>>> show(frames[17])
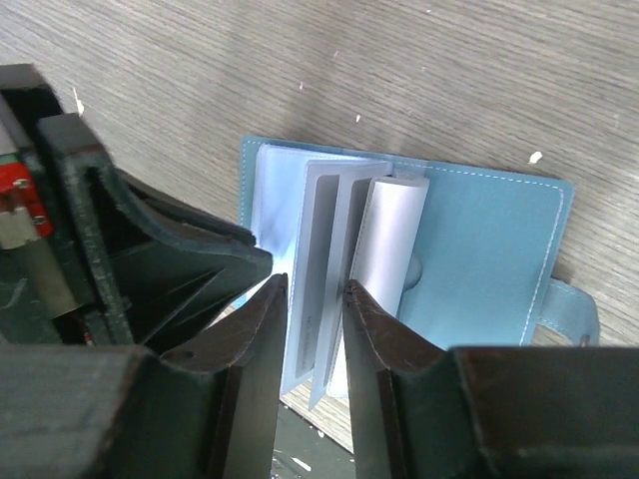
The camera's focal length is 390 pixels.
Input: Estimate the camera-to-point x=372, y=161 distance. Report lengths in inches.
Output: 6.5 in
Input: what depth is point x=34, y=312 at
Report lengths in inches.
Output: 3.8 in
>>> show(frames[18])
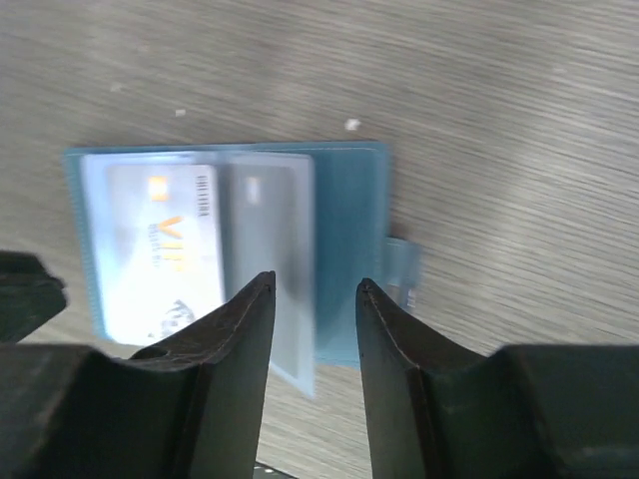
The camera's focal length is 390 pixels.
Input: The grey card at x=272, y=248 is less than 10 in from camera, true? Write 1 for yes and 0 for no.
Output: 1
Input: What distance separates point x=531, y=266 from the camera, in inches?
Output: 6.6 in
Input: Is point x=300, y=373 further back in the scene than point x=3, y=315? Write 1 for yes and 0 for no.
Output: 1
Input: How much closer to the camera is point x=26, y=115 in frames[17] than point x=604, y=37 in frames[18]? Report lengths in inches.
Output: 1.5 in
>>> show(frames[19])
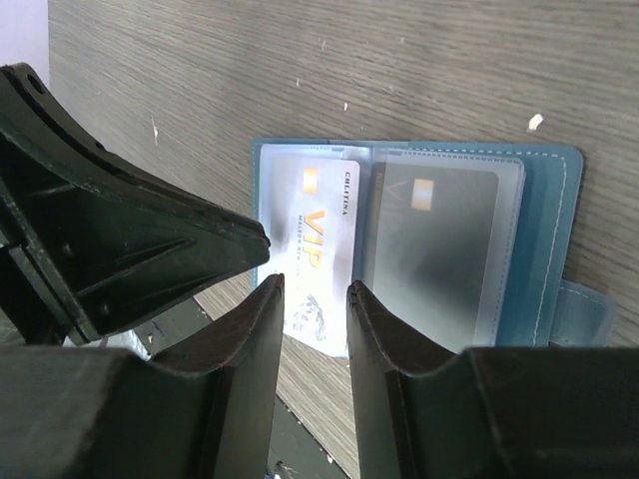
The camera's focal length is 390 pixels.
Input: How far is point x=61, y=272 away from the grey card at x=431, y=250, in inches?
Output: 5.3 in
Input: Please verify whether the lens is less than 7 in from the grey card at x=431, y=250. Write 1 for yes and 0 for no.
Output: 1
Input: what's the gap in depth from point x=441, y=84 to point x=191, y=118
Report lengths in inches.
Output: 4.9 in
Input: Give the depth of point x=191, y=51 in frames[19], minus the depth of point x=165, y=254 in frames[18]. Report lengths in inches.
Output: 3.0 in
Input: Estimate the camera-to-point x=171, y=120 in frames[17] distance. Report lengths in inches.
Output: 9.2 in
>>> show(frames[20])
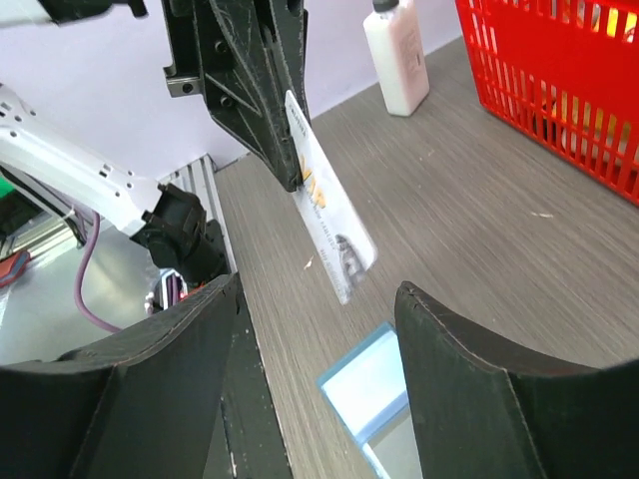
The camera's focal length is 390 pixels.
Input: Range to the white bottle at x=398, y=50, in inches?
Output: 22.0 in
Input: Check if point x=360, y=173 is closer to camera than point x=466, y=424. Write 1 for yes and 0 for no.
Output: 0
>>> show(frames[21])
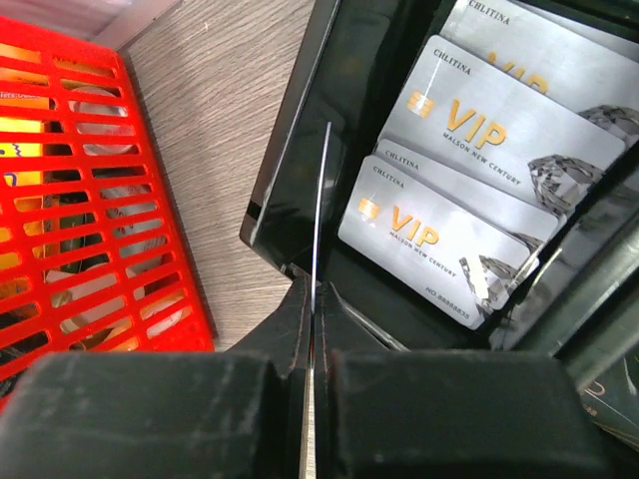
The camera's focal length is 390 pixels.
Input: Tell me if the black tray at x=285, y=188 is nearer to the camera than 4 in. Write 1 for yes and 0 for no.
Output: 0
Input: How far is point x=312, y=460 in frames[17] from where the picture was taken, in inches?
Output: 9.6 in
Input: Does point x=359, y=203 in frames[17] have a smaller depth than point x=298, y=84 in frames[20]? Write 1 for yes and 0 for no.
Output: 1
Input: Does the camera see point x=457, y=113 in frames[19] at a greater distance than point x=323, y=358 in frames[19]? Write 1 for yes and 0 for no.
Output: 0
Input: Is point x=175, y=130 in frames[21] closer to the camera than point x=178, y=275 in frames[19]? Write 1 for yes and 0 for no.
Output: 0
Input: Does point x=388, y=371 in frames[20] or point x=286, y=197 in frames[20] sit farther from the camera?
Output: Point x=286, y=197 in frames[20]
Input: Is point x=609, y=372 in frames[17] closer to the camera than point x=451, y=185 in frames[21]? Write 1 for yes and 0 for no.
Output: 1
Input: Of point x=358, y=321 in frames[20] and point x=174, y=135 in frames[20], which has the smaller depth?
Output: Point x=358, y=321 in frames[20]
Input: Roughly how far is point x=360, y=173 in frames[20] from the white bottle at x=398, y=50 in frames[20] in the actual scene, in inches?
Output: 7.2 in
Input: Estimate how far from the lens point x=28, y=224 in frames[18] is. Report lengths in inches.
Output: 8.3 in
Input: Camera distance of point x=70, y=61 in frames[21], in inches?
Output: 10.2 in
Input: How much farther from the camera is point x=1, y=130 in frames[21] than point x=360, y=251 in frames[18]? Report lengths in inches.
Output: 1.9 in
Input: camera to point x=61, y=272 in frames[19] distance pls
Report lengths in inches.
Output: 5.4 in
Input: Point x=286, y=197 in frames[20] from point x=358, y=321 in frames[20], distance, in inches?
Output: 10.3 in
